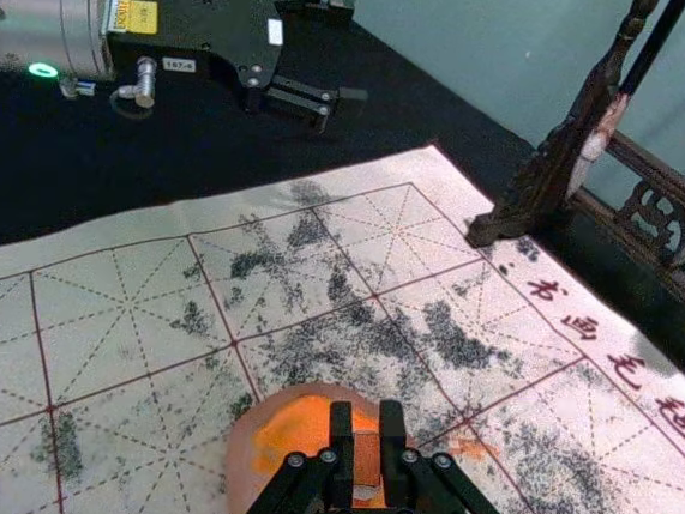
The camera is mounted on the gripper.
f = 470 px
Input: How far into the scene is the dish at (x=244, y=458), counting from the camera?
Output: Somewhere near 22 cm.
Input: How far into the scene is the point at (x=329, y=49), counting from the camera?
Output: Somewhere near 60 cm.
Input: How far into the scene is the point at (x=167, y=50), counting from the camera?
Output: Somewhere near 26 cm.
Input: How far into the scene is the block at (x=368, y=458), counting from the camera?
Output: Somewhere near 15 cm.
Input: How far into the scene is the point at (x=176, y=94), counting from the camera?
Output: Somewhere near 47 cm.
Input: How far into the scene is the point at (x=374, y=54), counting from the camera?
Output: Somewhere near 60 cm.
